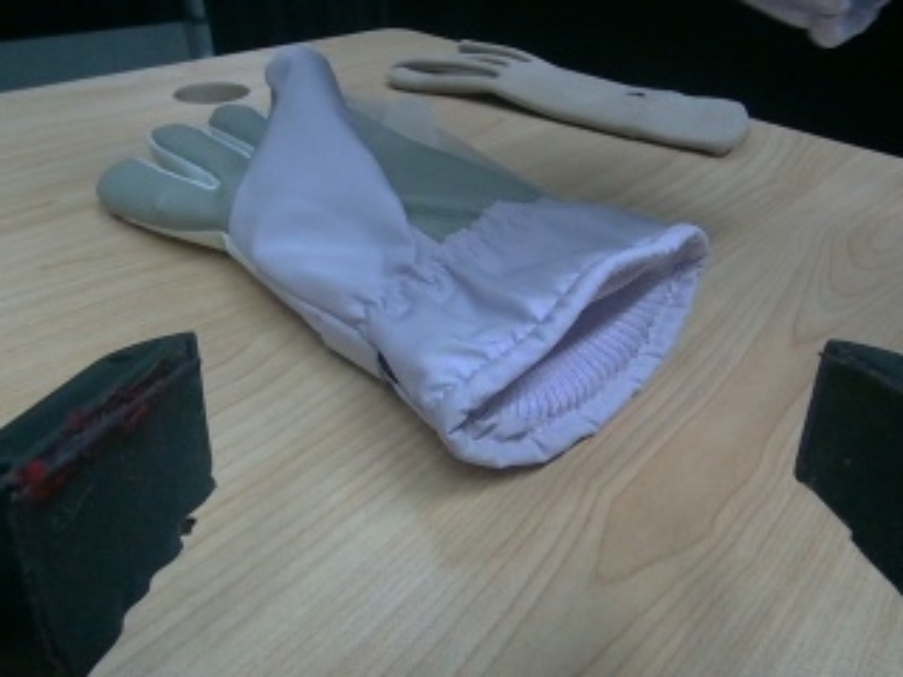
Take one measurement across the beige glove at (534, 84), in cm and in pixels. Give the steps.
Actual size: about 23.2 cm
Edges: (413, 59), (747, 130)
Apparent size = sqrt((747 - 413)^2 + (130 - 59)^2) = 341 px
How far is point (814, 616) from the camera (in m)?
0.14
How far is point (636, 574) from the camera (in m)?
0.14
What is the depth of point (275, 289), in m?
0.21
